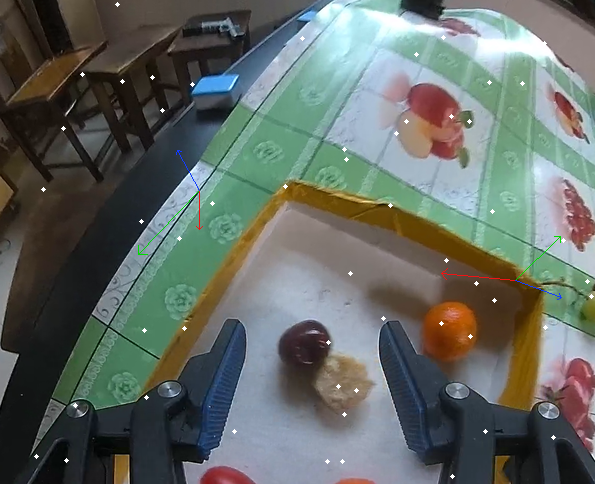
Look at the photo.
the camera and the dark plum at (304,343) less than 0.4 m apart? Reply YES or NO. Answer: YES
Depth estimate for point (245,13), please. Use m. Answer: ~1.034 m
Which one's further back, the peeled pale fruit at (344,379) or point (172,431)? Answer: the peeled pale fruit at (344,379)
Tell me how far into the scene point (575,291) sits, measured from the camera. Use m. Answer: ~0.205 m
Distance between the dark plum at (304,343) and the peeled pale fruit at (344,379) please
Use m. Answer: ~0.031 m
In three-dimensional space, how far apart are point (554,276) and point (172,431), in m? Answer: ~0.291 m
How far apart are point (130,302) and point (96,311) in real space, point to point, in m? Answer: ~0.023 m
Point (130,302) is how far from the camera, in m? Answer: ~0.182 m
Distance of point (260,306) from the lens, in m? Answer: ~0.197 m
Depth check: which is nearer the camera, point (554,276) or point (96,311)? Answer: point (96,311)
